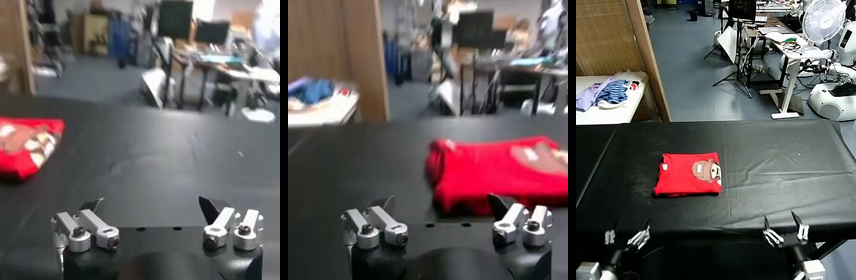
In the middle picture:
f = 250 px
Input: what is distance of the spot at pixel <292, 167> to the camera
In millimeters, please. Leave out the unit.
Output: 472
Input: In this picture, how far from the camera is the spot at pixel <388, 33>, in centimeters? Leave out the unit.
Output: 738.2
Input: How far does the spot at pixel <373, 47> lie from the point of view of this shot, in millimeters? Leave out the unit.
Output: 1062
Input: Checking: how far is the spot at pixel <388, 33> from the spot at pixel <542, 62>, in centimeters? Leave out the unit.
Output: 639.3
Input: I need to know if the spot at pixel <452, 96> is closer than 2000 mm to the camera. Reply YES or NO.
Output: NO
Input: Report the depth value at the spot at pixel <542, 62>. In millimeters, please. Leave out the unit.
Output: 1883
